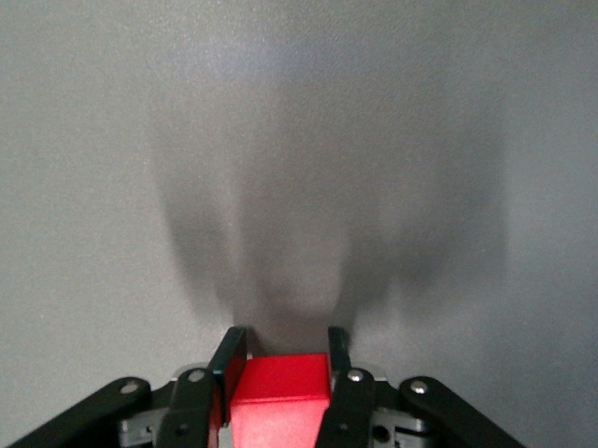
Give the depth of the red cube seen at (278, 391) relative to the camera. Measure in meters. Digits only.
0.126
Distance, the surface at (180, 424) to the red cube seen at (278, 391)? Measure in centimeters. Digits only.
4.5
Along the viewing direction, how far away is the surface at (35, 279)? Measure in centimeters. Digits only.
15.7
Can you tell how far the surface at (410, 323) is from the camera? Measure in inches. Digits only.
6.1
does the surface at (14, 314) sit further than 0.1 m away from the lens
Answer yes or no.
Yes.
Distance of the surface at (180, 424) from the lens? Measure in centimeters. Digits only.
8.7
